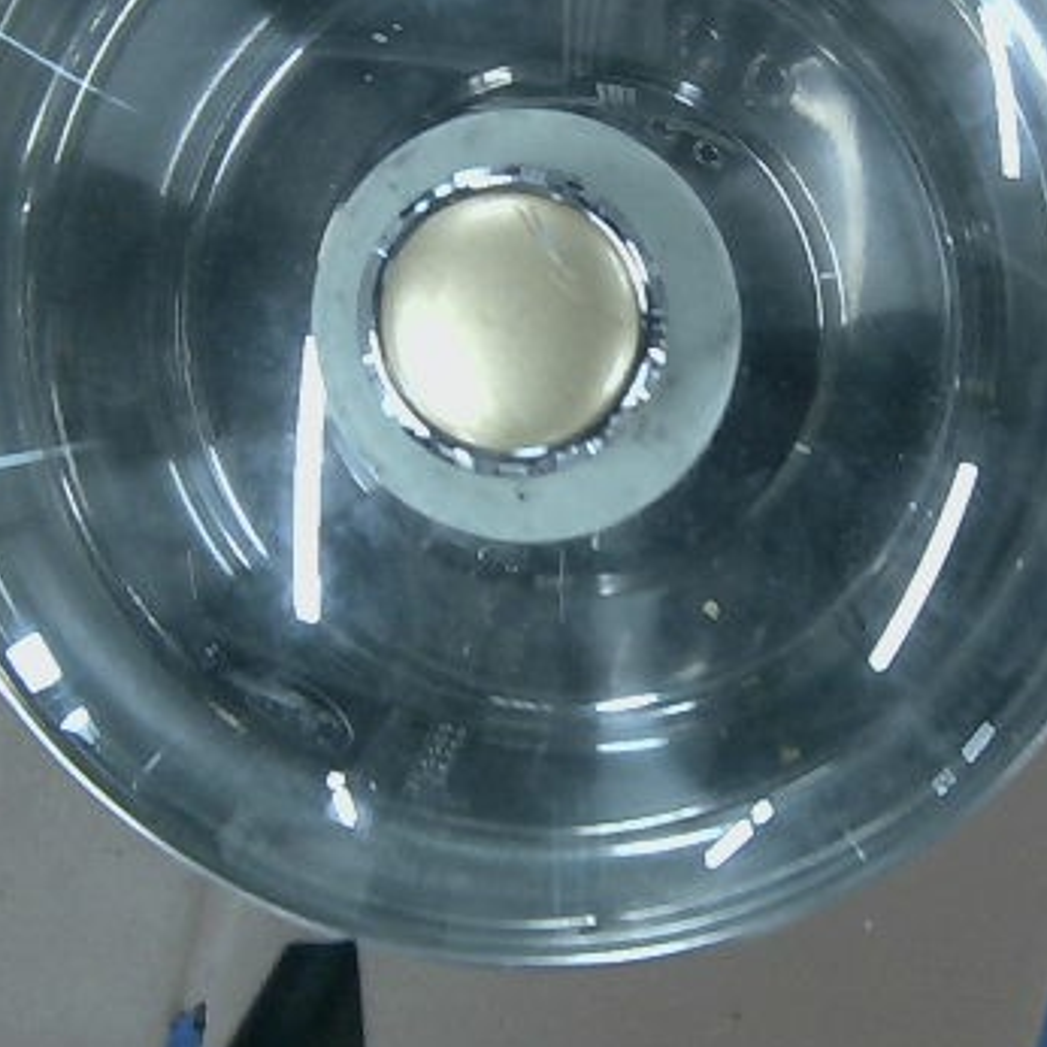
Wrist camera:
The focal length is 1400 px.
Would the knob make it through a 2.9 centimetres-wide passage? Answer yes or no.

no

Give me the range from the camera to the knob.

20.1 centimetres or so.

